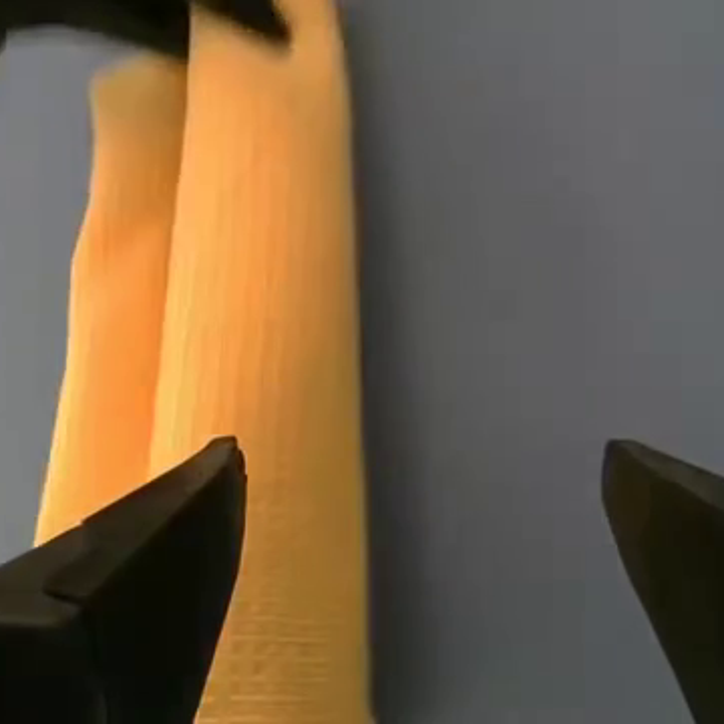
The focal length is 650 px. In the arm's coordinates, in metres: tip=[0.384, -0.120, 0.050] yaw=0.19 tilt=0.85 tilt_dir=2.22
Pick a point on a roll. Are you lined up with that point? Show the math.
Roll: at (260, 302)
Going straight down, the gripper lands at: (515, 527)
Offset right in the image ≈ -0.052 m
Offset up in the image ≈ 0.057 m
Image right, in the arm's axes = (cos(yaw), sin(yaw)) = (cos(0.19), sin(0.19)) = (0.982, 0.189)
Image up, in the arm's axes = (-sin(yaw), cos(yaw)) = (-0.189, 0.982)
Move = offset right × image right + offset up × image up = -0.052 × (0.982, 0.189) + 0.057 × (-0.189, 0.982) = (-0.062, 0.046) m
Goal = tip + move = (0.384, -0.120) + (-0.062, 0.046) = (0.322, -0.074) m
Length of the move = √((-0.062)² + 0.046²) = 0.077 m
Lined up (within 0.02 m)? 0.077 ≥ 0.02, so no
